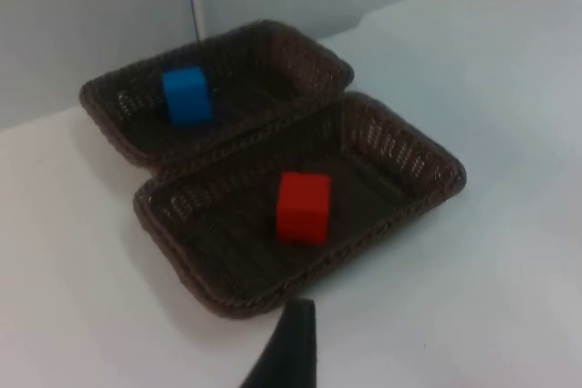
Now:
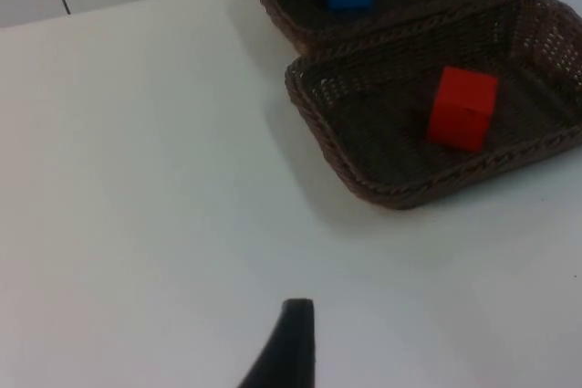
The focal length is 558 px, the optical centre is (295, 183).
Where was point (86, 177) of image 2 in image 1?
out of view
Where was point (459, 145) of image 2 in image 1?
[308, 241]
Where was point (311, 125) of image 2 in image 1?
[164, 250]
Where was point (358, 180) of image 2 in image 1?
[214, 299]
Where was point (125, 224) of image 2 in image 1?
out of view
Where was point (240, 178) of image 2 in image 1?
[101, 312]
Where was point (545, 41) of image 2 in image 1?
[368, 133]
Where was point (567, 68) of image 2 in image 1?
[390, 154]
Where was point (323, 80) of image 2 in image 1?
[173, 199]
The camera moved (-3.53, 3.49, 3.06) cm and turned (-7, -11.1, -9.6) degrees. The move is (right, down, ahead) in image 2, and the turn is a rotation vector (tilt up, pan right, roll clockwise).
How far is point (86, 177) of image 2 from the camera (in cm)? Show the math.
Same point in image 1: out of view, so can't triangulate
Depth ≈ 53.6 cm
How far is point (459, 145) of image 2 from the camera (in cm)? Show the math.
Same point in image 1: (308, 241)
Lens distortion: small
With the camera's turn undone = (308, 241) rotated by (7, 11.1, 9.6) degrees = (413, 184)
Parallax in x = 413 − 459 = -46 px
Pixels from centre = 413 − 295 = 118 px
Depth = (focal length × move right − pixels from centre × move ahead) / parallax = (558 × (-3.53) − 118 × 3.06) / (-46) = (-1969.74 − 361.08) / (-46) = -2330.82 / (-46) = 50.7 cm
